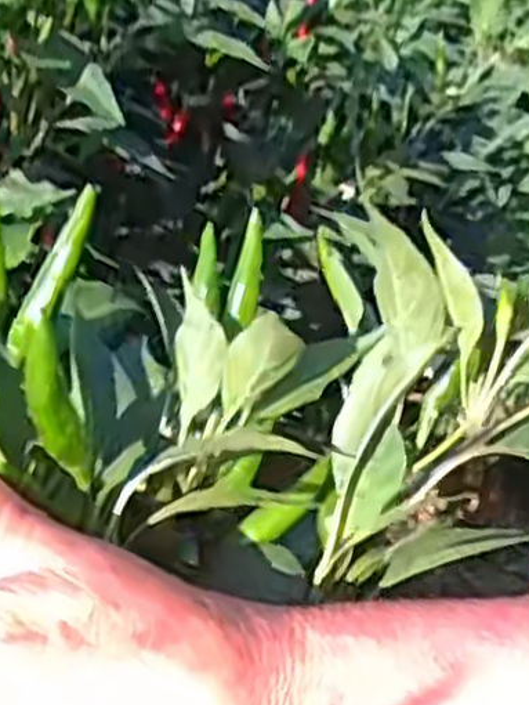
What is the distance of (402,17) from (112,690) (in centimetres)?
69.4

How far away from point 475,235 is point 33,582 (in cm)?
90.2

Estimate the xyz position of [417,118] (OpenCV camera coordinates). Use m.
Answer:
(0.098, -0.147, 0.689)

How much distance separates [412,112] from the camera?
687 mm

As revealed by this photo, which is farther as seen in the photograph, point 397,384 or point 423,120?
point 423,120

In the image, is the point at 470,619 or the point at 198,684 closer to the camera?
the point at 198,684

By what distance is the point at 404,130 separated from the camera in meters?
0.67

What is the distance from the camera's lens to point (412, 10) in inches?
31.84

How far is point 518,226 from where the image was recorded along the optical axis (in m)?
1.04

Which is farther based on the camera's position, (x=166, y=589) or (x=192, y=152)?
(x=192, y=152)

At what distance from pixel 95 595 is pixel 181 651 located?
0.02 m

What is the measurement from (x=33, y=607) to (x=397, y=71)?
0.56 metres

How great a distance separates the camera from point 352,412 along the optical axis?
0.859 feet

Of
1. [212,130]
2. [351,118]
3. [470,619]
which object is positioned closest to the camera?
[470,619]

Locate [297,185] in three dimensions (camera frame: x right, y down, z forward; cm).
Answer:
(2.1, -10.0, 66.2)

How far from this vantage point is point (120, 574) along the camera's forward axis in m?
0.21

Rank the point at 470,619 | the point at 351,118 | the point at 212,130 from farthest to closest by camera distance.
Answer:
the point at 212,130 > the point at 351,118 > the point at 470,619

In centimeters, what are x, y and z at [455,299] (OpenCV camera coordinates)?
(4.6, -1.3, 25.9)

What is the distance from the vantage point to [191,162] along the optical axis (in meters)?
0.78

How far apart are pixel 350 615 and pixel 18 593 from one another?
0.07 m

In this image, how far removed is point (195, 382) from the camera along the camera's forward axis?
10.40 inches

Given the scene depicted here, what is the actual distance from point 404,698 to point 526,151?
36.13 inches

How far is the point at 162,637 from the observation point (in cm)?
20.2
